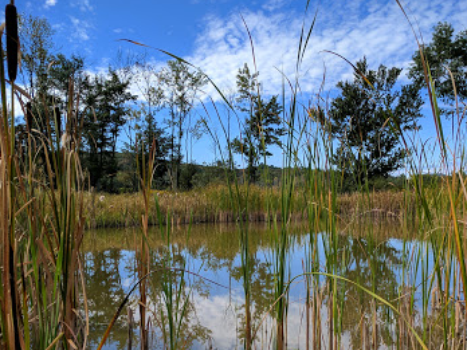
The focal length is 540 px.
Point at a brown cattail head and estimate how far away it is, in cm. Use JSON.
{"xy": [11, 40], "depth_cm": 115.8}
